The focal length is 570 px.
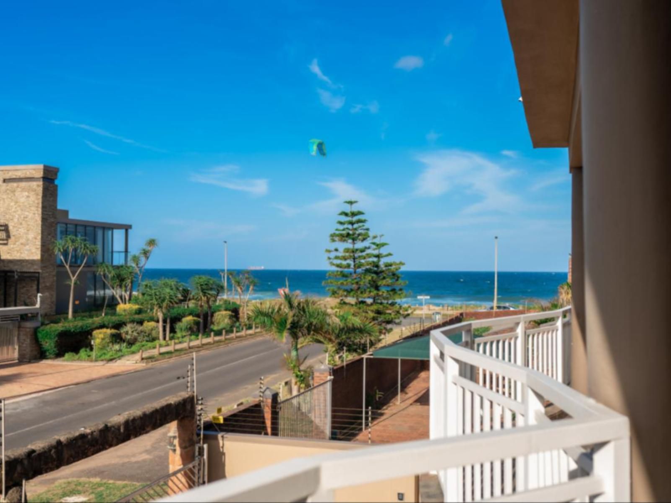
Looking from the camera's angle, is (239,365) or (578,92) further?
(239,365)

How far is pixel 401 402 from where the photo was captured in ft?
52.2

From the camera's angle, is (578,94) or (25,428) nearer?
(578,94)

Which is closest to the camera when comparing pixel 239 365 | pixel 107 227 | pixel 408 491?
pixel 408 491

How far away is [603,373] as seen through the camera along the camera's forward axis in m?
1.82

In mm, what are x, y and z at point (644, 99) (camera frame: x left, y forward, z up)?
(-919, 1685, 453)

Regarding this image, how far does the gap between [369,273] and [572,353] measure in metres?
19.9

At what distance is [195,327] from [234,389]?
46.5 feet

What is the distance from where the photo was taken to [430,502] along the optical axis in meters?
3.33

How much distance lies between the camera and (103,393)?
17215 mm

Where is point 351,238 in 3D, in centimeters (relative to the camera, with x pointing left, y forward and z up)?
(-73, 2658, 63)

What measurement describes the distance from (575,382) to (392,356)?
22.1 ft

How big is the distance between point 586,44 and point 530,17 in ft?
6.21

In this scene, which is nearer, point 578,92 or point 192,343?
point 578,92

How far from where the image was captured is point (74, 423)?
45.1 feet

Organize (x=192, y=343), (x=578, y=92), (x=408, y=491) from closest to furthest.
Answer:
(x=578, y=92), (x=408, y=491), (x=192, y=343)

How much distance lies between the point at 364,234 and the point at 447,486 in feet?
78.0

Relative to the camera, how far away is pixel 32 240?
28.4 m

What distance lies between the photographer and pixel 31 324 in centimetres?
2309

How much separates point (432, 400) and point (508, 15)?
8.79ft

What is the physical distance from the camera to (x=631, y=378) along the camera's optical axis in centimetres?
165

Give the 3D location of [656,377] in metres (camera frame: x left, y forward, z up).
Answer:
(-0.90, 1.59, -0.36)

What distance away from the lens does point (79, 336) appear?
2446 cm
